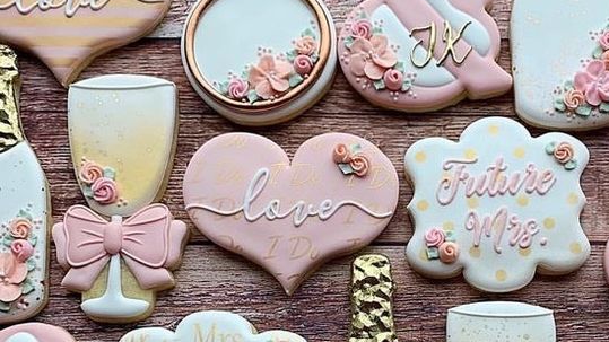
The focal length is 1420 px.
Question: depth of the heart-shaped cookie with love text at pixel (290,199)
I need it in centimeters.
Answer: 55.9 centimeters.

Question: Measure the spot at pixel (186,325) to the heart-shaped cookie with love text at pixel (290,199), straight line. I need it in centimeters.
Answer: 6.4 centimeters.

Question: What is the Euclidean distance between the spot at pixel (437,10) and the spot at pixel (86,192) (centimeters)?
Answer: 15.8 centimeters.

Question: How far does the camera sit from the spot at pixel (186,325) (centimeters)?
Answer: 55.2 centimeters.

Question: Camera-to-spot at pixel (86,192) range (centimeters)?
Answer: 56.0 centimeters.

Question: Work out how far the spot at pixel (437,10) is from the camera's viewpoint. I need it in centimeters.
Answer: 57.1 centimeters.

